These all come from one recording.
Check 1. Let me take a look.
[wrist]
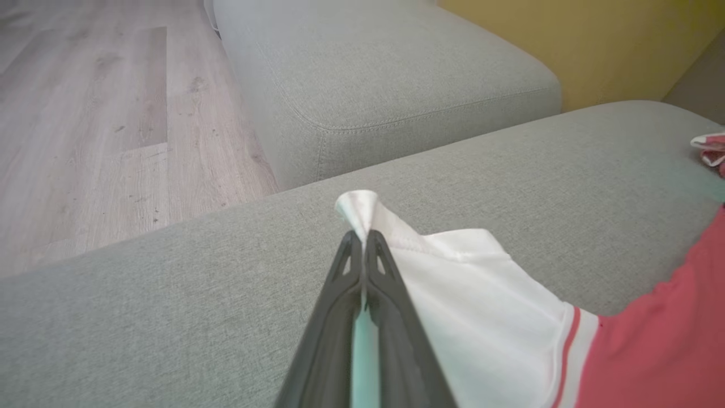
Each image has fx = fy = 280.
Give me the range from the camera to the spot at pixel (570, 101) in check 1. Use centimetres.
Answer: 58.1 centimeters.
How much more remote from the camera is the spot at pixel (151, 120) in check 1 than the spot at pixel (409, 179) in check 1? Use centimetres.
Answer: 70.6 centimeters.
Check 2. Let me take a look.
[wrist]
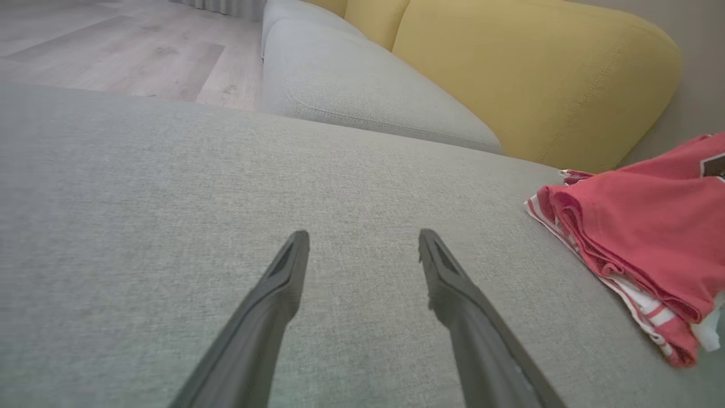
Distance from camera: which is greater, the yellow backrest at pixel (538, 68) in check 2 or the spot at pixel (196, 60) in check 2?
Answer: The spot at pixel (196, 60) in check 2.
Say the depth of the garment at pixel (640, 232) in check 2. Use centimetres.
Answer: 23.3 centimeters.
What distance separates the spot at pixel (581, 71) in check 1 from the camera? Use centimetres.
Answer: 54.3 centimeters.
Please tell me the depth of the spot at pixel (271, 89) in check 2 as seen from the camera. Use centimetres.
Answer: 63.5 centimeters.
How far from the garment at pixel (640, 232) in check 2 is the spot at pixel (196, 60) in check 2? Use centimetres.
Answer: 190.6 centimeters.
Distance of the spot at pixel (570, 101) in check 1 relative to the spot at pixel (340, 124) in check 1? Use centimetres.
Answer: 52.8 centimeters.
